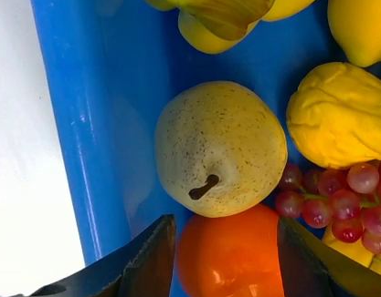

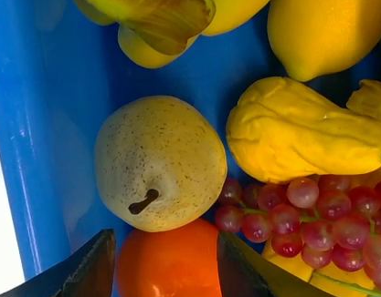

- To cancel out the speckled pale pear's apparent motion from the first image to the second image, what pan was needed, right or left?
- Left
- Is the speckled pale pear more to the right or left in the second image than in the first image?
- Left
